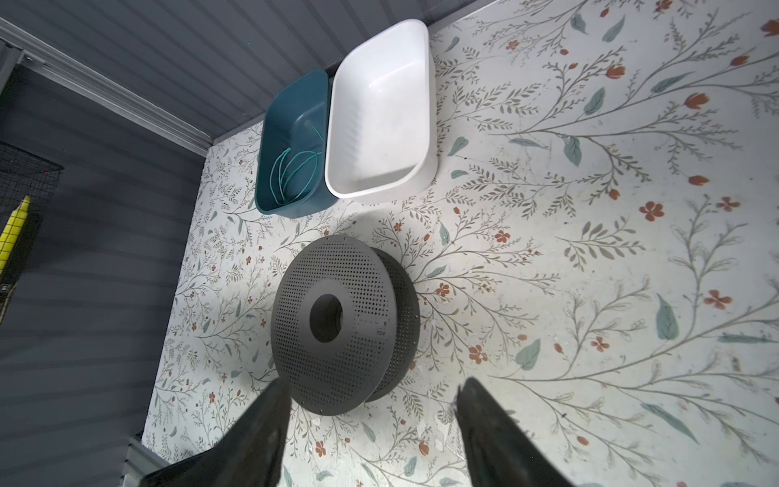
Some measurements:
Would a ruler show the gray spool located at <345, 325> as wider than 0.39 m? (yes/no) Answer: No.
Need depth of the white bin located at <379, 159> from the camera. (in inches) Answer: 17.2
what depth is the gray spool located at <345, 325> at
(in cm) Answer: 32.1
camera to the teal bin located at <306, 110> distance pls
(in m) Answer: 0.558
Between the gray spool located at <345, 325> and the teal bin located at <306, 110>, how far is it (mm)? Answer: 427
